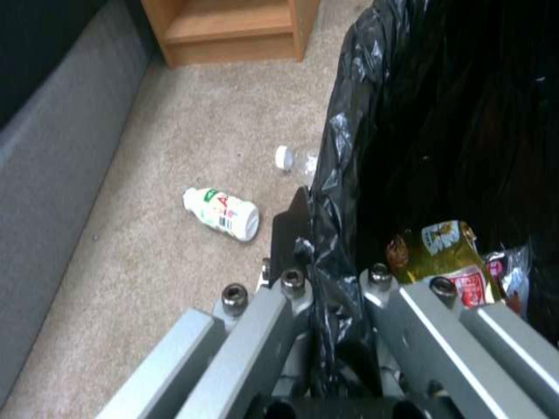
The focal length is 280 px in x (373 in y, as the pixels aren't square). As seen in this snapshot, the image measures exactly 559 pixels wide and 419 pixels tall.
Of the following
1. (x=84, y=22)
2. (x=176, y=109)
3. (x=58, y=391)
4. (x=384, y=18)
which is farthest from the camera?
(x=176, y=109)

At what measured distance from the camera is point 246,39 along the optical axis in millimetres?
713

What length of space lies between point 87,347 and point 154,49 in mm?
688

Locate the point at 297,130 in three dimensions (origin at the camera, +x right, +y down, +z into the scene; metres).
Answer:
(0.040, -0.130, 0.579)

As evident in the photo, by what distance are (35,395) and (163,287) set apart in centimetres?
21.8

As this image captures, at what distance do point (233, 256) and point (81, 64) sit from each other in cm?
44.7

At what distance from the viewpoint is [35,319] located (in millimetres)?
481

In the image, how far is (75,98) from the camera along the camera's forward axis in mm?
563

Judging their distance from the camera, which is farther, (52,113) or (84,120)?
(84,120)

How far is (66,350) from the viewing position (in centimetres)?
46.2

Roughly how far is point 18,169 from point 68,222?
112mm

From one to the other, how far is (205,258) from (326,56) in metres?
0.457

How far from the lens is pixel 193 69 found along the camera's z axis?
792mm

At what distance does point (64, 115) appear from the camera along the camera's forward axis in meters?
0.537

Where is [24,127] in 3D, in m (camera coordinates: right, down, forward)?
(-0.417, -0.109, 0.466)

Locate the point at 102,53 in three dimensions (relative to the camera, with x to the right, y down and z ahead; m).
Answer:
(-0.402, -0.280, 0.648)

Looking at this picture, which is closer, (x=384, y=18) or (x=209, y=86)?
(x=384, y=18)

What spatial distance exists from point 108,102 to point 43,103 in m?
0.171

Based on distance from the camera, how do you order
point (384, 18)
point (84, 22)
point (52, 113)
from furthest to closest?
1. point (84, 22)
2. point (52, 113)
3. point (384, 18)

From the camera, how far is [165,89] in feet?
2.539

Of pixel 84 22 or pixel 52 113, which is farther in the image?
pixel 84 22

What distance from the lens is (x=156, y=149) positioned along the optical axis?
658 mm

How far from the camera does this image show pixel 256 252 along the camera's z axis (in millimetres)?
466
